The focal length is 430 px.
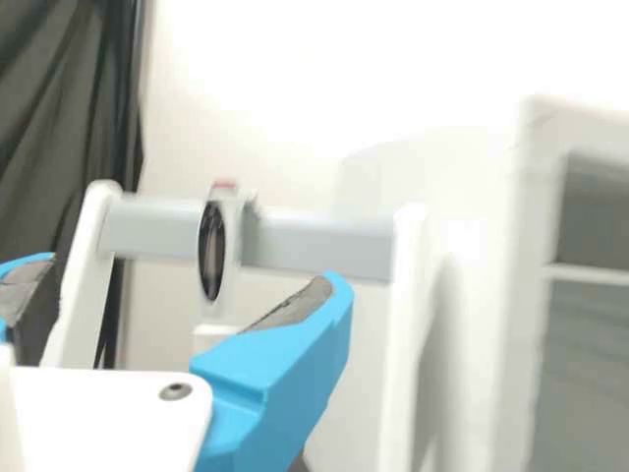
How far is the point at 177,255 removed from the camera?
349 millimetres

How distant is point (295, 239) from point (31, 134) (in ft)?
3.132

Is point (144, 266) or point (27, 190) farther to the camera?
point (144, 266)

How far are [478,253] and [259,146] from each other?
90.1 cm

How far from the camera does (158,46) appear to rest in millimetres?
1194

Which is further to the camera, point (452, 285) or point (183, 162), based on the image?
point (183, 162)

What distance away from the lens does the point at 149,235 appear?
355 mm

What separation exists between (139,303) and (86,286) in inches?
35.67

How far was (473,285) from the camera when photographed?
319 millimetres

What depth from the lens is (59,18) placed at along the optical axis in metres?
1.052

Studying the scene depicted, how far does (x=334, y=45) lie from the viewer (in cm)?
108.3

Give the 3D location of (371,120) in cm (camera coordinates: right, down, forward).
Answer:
(13.1, -28.3, 105.1)

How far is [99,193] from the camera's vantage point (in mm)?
365

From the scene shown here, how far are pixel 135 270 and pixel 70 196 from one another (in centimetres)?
25.6

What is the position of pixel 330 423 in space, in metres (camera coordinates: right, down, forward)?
(0.015, 0.234, 0.537)

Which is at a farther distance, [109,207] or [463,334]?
[109,207]

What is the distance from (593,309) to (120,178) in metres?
1.116

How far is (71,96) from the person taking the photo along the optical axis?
3.577 feet

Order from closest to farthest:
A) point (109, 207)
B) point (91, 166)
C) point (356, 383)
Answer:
point (109, 207) → point (356, 383) → point (91, 166)

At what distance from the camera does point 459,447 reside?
0.317 meters

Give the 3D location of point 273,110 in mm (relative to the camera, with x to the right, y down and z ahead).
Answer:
(-117, -329, 1125)

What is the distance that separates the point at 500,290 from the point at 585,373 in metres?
0.355

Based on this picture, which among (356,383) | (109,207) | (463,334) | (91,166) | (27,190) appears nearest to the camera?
(463,334)
